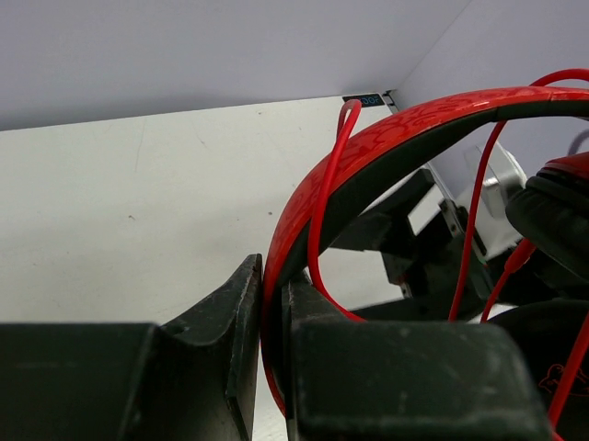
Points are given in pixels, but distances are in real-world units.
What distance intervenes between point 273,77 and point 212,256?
1.110 feet

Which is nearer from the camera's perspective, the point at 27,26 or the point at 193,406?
the point at 193,406

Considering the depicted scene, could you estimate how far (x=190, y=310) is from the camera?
0.288 ft

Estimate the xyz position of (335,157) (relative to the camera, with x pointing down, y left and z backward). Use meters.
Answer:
(-0.019, -0.014, -0.104)

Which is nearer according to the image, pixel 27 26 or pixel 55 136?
pixel 27 26

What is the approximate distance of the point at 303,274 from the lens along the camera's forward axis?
11.3 cm

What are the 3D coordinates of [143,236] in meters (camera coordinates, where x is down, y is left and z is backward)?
(0.017, 0.197, -0.492)

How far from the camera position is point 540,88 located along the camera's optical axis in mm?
98

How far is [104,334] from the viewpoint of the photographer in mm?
33

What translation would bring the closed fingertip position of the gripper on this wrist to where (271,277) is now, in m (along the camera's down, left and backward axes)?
(-0.001, -0.001, 0.040)

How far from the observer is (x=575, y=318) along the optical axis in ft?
0.485

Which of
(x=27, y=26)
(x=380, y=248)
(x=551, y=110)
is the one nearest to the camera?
(x=551, y=110)

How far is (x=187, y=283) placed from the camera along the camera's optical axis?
1.598 ft

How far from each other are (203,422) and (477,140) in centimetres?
80.2

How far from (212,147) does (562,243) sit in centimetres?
54.0

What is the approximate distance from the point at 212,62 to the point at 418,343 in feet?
1.926

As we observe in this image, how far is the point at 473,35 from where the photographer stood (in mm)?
683

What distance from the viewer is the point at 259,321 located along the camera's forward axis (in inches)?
4.39

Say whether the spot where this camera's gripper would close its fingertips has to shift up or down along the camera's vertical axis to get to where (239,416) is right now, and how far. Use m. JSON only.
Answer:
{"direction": "down", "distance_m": 0.023}

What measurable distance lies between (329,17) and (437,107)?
0.543 metres

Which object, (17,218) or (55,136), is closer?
(17,218)

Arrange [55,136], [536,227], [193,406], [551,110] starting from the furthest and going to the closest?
1. [55,136]
2. [536,227]
3. [551,110]
4. [193,406]

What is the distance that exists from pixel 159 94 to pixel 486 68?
1.957ft

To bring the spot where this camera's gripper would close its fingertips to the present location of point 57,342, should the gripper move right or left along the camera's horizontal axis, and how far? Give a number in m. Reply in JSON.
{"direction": "left", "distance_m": 0.016}

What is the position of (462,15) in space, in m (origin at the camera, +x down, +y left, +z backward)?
(-0.403, -0.337, -0.688)

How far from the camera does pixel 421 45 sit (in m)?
0.735

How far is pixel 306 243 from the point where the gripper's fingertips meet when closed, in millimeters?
45
